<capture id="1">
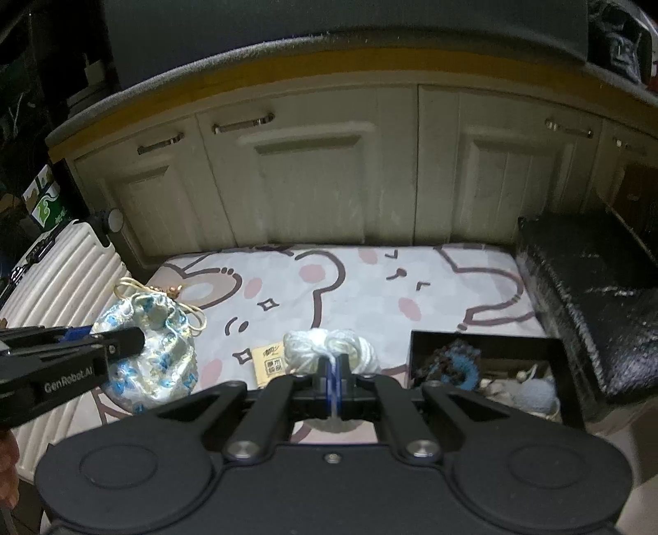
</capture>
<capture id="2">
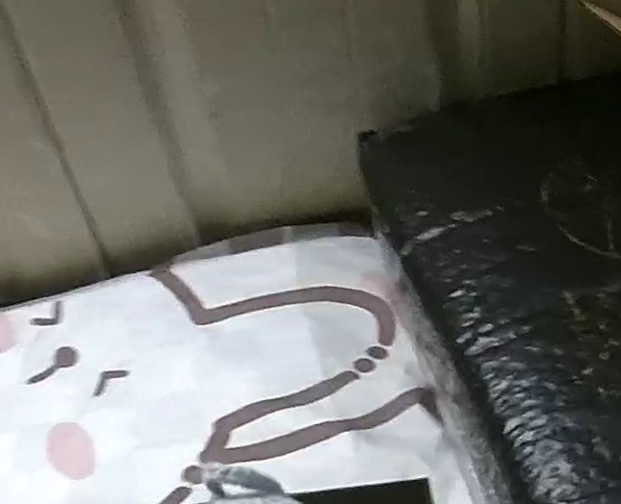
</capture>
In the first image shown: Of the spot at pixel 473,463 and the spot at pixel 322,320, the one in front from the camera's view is the spot at pixel 473,463.
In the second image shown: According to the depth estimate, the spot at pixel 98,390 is 31 cm from the camera.
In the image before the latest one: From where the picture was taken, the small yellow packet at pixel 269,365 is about 30 cm away.
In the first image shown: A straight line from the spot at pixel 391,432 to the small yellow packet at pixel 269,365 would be 27 cm long.
